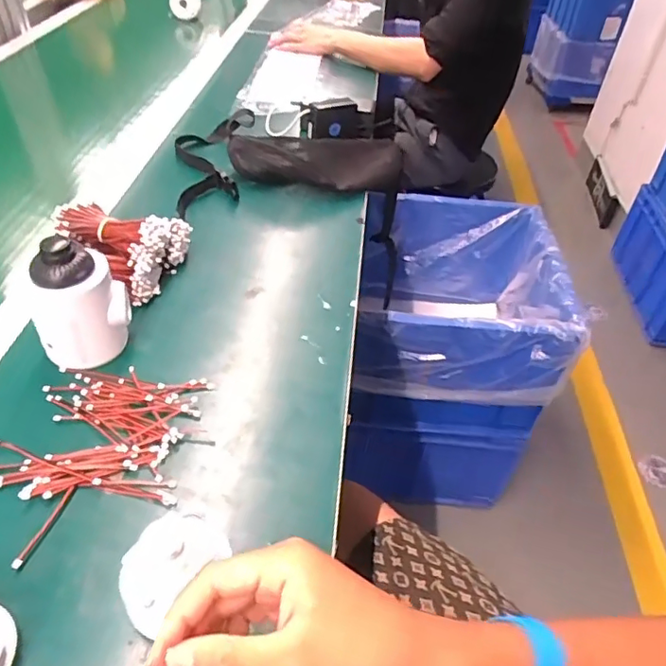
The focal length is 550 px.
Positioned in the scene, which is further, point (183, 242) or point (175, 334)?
point (183, 242)

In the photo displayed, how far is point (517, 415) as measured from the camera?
1013 mm

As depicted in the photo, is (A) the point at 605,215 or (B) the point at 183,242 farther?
(A) the point at 605,215

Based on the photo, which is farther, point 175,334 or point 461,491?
point 461,491

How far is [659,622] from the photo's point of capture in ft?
1.120

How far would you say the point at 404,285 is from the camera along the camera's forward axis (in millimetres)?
1303

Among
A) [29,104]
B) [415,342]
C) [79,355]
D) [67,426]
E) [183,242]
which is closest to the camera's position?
[67,426]

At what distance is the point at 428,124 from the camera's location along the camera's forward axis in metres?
1.416

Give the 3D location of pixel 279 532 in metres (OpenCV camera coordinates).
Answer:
(-0.042, 0.156, 0.429)

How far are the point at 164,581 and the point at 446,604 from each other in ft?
0.907

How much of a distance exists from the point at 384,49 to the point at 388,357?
2.347 ft

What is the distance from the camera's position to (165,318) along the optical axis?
607 mm

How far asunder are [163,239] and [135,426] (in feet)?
0.774

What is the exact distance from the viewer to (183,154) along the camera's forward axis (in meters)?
0.849

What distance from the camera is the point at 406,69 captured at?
1226 millimetres

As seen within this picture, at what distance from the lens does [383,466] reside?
1.179 m

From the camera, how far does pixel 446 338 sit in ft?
2.949

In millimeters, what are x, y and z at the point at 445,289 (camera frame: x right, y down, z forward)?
(269, -103, 1310)

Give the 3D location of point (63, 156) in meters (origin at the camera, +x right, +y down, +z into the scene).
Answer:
(-0.737, -0.483, 1.497)

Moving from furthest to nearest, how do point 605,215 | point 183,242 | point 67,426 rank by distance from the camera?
point 605,215, point 183,242, point 67,426

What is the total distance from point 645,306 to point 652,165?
73.0cm

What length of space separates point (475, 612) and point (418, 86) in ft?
4.250

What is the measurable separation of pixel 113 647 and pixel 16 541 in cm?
11.0
